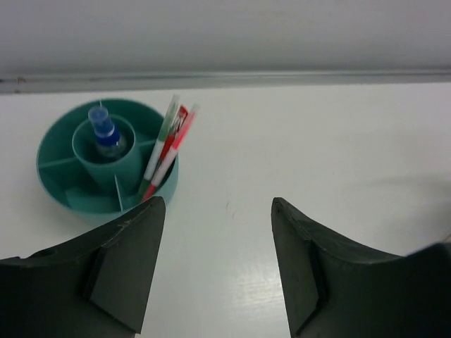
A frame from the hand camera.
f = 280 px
Input: If the gripper sweeps from the far right of the camera view to the far left, does it pass the blue-capped bottle at [110, 142] before or after passing its current position?
Output: after
Input: For the round teal tub at [99, 191] to be deleted by the crop, which half of the frame should be trimmed off, right or left?
Output: left
